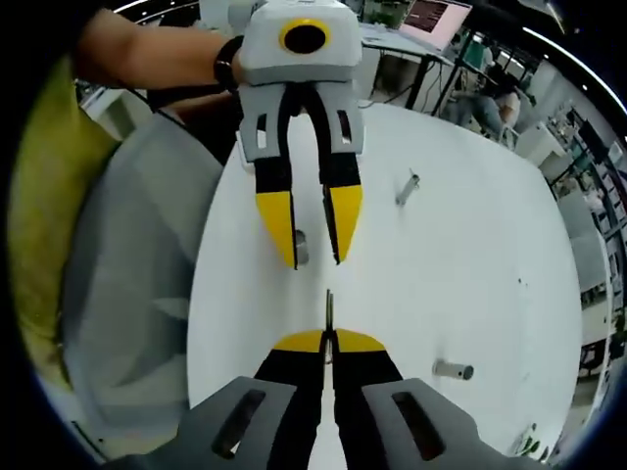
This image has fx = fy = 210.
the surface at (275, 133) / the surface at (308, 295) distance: 19 centimeters.
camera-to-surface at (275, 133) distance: 12 centimeters.
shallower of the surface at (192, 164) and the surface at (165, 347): The surface at (165, 347).
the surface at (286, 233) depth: 12 centimeters.
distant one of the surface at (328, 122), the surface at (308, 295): The surface at (308, 295).
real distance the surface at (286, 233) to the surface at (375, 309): 18 centimeters.
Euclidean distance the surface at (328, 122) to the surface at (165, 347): 31 centimeters.
